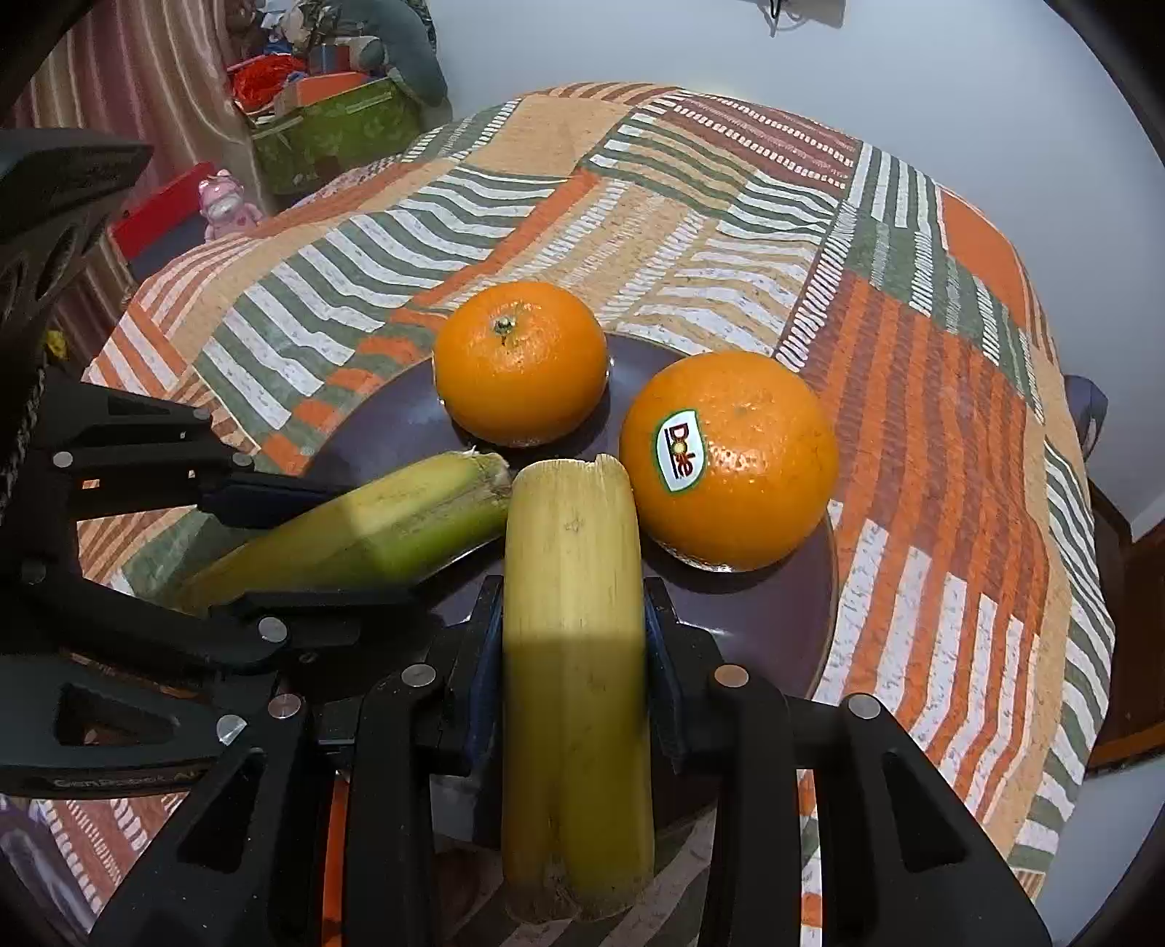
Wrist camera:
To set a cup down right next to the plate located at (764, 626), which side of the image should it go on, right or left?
right
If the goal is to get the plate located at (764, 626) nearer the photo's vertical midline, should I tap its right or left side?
right
